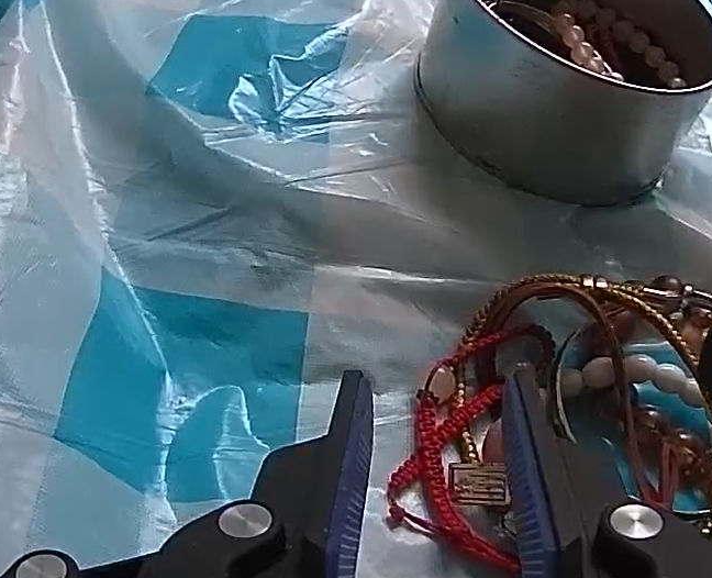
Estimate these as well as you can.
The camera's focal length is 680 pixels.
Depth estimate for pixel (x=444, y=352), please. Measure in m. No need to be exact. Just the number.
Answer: 0.17
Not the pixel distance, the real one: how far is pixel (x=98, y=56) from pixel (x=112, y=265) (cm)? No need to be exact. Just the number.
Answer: 7
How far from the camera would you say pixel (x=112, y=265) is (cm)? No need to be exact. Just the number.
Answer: 16
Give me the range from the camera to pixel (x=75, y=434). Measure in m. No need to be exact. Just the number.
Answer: 0.13
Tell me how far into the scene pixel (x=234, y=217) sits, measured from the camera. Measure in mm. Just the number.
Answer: 175
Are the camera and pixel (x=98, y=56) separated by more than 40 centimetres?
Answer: no
